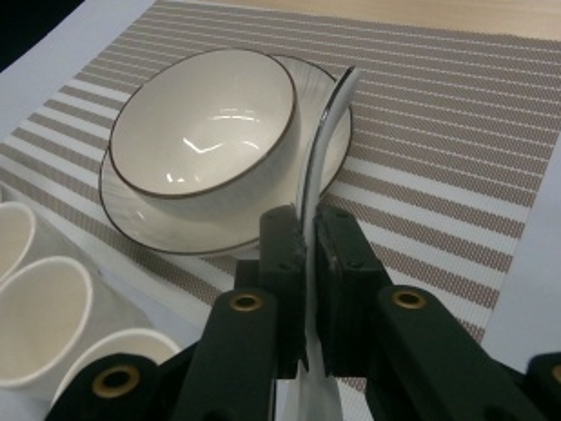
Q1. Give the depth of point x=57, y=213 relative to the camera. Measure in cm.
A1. ~31.3 centimeters

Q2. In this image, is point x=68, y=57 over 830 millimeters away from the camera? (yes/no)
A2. No

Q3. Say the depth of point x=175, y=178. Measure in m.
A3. ~0.264 meters

